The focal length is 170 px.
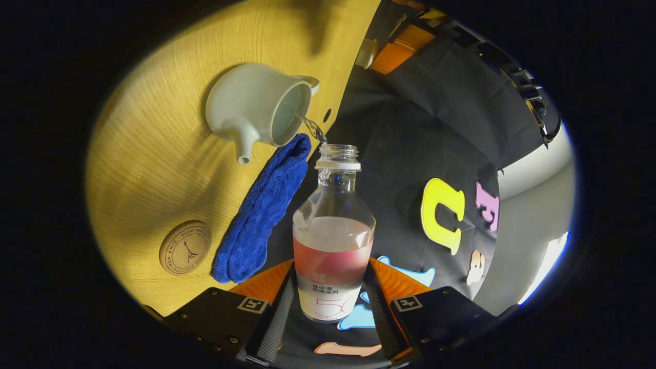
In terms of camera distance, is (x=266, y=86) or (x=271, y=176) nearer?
(x=266, y=86)

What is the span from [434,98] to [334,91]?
41.8 cm

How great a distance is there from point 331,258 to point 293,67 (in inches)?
10.32

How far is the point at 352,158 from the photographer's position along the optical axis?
0.093 m

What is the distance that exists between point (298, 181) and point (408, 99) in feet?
1.803

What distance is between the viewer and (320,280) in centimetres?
8.6

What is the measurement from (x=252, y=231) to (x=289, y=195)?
0.155 m

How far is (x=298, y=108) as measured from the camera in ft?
0.446

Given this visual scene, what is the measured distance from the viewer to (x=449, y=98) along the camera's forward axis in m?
0.440

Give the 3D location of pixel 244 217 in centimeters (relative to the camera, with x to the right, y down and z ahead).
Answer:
(-12.8, 5.0, 22.3)

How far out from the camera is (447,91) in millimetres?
435

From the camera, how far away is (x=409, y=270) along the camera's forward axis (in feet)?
1.537

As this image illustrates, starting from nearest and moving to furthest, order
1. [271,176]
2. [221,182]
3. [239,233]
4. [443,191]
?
1. [221,182]
2. [239,233]
3. [271,176]
4. [443,191]

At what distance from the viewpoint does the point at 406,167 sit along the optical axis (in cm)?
52.7

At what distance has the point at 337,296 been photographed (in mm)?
89

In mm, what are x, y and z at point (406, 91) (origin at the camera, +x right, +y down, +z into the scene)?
(316, -445, 492)

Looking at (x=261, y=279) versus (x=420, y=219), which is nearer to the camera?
(x=261, y=279)

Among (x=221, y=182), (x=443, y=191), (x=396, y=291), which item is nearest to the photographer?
(x=396, y=291)

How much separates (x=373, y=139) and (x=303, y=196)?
1.117 ft

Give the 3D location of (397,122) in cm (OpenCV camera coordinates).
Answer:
(25.8, -27.9, 52.1)

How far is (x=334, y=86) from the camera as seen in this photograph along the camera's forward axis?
15.87 inches

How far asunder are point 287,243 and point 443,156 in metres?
0.632

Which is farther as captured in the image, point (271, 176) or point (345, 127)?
point (345, 127)
